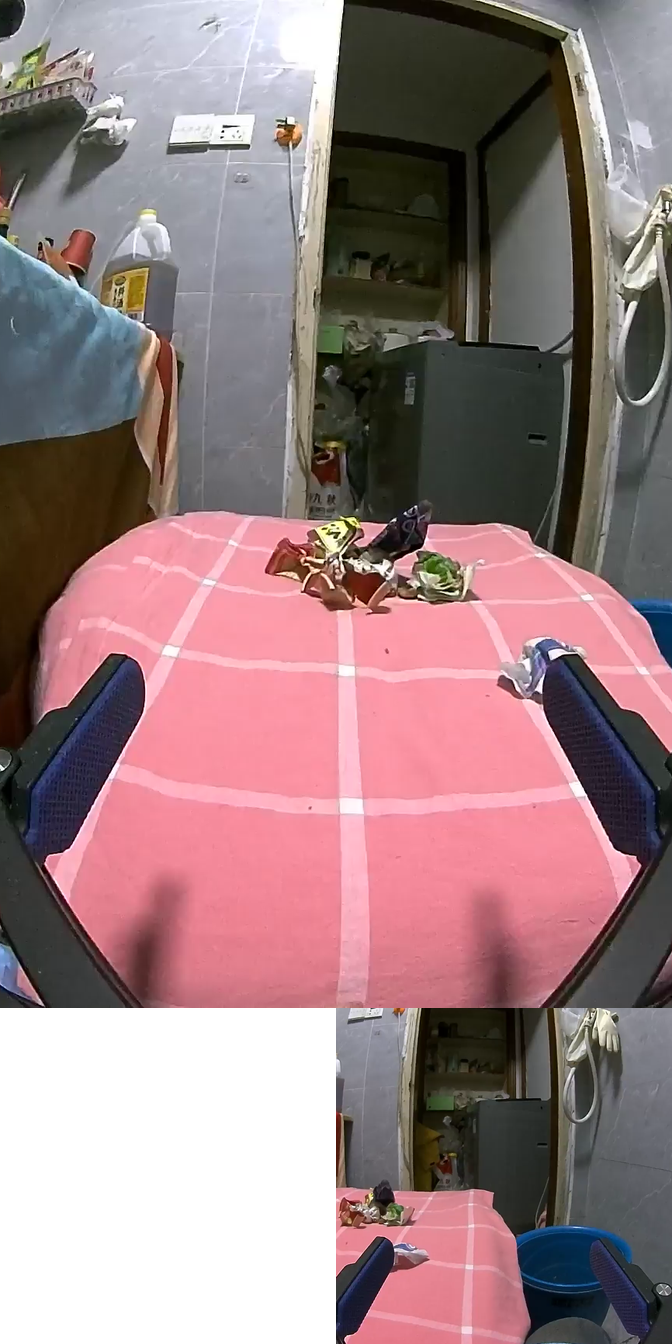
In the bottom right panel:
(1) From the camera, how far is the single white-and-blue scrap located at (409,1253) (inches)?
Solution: 10.1 inches
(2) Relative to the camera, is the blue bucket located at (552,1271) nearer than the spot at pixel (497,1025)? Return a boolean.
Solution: True
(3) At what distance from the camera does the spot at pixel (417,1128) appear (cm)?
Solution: 173.6 centimetres
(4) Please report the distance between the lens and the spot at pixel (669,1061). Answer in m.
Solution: 0.542 metres
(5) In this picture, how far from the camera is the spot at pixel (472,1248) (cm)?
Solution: 31.8 centimetres
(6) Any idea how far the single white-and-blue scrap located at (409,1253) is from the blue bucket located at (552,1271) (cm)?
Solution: 45.0 centimetres
